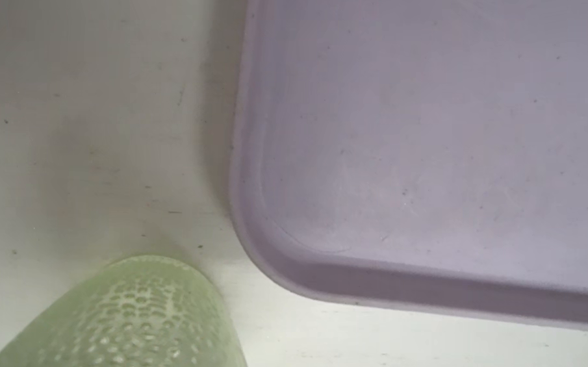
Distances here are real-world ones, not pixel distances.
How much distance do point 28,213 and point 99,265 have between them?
0.025 meters

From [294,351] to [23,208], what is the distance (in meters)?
0.098

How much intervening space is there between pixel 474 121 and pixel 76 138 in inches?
4.44

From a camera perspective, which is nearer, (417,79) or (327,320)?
(417,79)

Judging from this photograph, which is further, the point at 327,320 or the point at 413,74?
the point at 327,320

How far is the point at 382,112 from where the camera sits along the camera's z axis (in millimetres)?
127

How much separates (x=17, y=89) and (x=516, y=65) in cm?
13.5

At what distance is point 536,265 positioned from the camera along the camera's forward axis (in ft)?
0.483

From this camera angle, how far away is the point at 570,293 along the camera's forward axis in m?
0.152

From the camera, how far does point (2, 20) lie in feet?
0.371

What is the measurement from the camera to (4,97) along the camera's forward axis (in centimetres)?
11.8

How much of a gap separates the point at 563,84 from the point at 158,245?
4.95 inches

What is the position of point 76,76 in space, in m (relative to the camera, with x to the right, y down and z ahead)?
(-0.059, -0.026, 0.119)

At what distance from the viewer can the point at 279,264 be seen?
0.427 ft

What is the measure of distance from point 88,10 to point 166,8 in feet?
0.064

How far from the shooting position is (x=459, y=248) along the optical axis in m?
0.142

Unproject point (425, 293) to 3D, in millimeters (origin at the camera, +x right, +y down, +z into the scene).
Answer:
(42, 33, 140)

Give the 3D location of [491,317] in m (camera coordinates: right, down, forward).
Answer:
(0.062, 0.040, 0.138)

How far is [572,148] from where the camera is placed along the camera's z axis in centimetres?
13.6

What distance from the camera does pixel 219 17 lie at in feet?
0.387

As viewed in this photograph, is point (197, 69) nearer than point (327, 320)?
Yes
